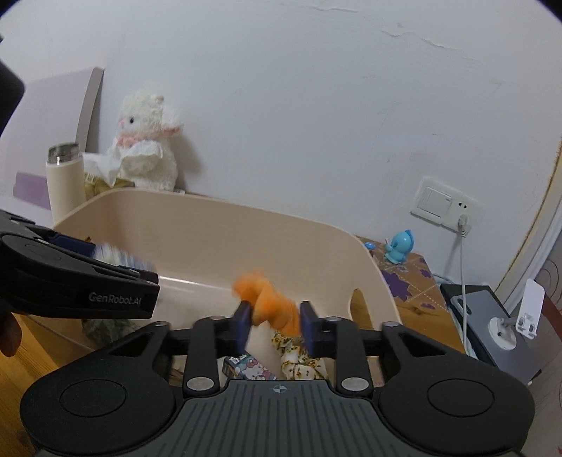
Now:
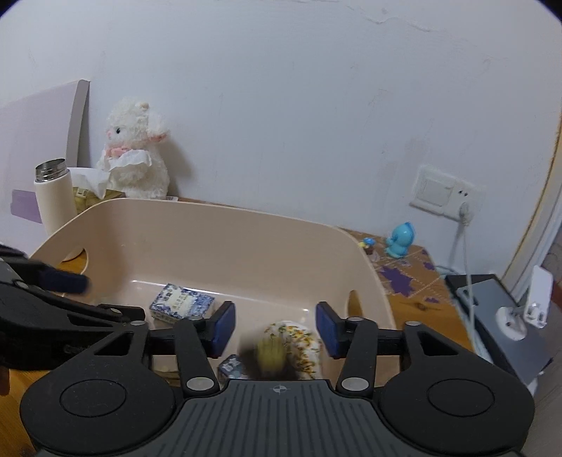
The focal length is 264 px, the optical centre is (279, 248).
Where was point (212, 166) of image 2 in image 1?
[221, 163]
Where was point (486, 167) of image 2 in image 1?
[486, 181]
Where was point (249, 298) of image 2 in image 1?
hidden
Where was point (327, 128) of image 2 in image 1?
[336, 134]
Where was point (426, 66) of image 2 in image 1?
[436, 80]
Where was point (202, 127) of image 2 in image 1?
[214, 123]
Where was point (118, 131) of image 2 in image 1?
[131, 121]
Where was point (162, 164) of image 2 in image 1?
[172, 157]
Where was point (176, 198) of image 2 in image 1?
[183, 191]
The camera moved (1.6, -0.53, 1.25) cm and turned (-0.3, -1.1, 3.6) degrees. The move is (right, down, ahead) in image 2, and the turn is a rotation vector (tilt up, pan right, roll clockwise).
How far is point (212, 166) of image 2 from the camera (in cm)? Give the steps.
In image 1: (221, 163)
Lens distortion: small
With the camera's turn undone = (221, 163) rotated by (0.3, 1.1, -3.6) degrees = (221, 165)
Parallax in x = 221 - 212 = 9 px, too small to triangulate
Depth ~ 52.3 cm
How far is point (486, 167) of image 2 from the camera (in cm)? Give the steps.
In image 1: (486, 181)
Lens distortion: too large to triangulate
Depth ~ 42.4 cm
